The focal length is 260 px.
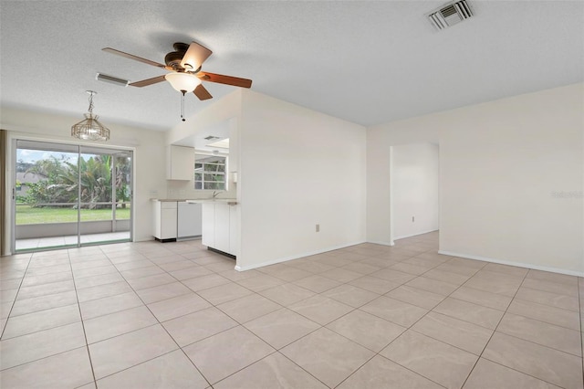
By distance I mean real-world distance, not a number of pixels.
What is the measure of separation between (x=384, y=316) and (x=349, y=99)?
3177mm

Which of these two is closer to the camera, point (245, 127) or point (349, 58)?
point (349, 58)

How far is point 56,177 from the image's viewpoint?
532cm

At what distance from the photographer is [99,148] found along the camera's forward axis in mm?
5578

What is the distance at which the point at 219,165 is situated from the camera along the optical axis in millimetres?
7328

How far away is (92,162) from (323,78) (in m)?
5.44

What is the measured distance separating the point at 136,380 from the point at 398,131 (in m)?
5.48

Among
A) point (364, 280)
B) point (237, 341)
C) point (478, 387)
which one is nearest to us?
point (478, 387)

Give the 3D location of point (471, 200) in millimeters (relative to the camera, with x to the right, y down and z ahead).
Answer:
(3048, 101, 4371)

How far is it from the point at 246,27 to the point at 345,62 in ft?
3.92

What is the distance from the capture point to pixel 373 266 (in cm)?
392

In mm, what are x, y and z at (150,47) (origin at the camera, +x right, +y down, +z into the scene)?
(-1447, -1493, 2621)

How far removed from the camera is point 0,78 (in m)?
3.30

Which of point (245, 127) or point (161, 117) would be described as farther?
point (161, 117)

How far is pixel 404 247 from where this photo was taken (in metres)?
5.21

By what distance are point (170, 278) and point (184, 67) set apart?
2528 mm

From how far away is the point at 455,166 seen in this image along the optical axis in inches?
178

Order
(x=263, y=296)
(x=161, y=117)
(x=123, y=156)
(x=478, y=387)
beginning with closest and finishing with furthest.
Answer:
(x=478, y=387) → (x=263, y=296) → (x=161, y=117) → (x=123, y=156)

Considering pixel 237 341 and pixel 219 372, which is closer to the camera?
pixel 219 372

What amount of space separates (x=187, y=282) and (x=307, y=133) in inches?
119

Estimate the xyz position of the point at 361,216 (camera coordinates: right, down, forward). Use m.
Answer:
(1.56, 0.50, 5.76)

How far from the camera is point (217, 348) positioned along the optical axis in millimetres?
1836

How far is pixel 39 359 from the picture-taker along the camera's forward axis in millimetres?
1704
